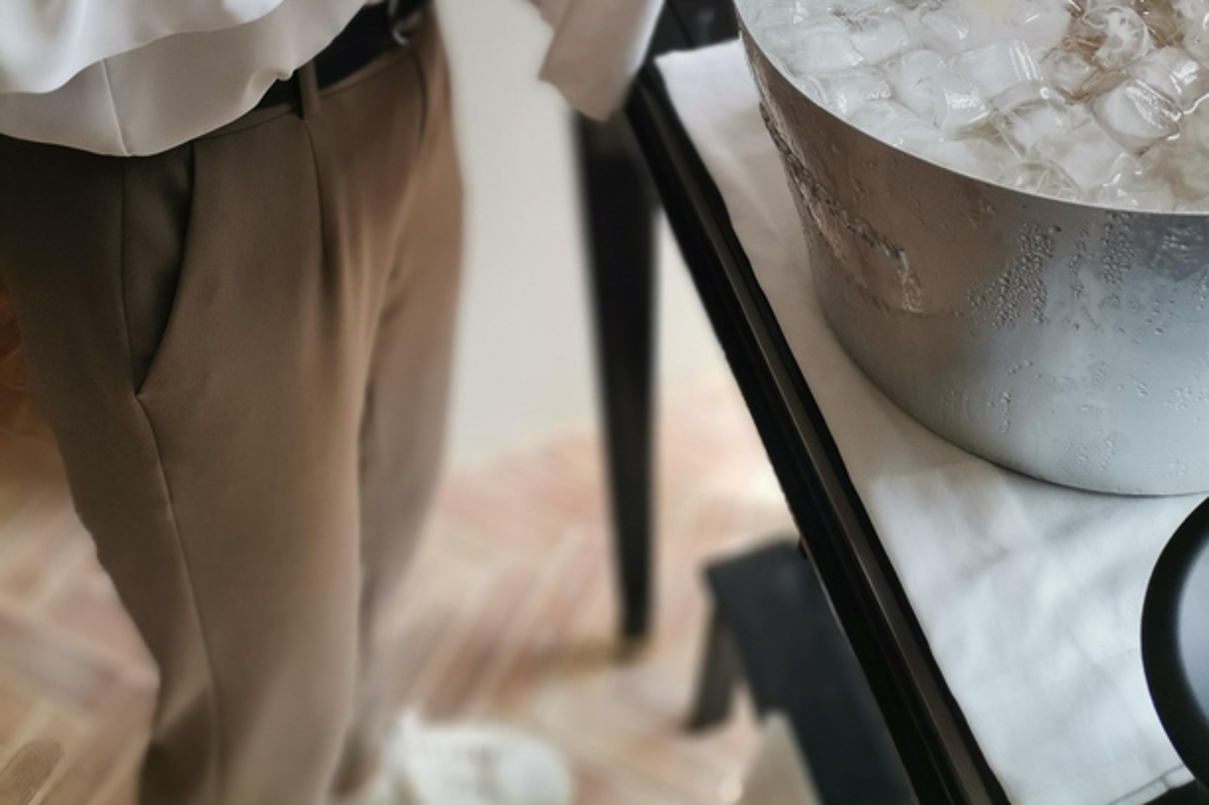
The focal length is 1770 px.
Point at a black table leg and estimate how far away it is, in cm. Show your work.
Pixel: (624, 347)
Edges: (612, 121), (640, 635)
Size in pixels = √((640 - 612)² + (635 - 121)²) = 515 px
Actual size ≈ 48.8 cm
Depth = focal length · actual size / size in pixels = 1770 · 48.8 / 515 = 167.7 cm
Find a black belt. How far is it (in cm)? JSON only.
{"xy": [369, 30], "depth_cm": 123.8}
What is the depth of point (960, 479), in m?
1.01
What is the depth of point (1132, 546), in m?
0.99
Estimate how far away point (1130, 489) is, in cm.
100.1
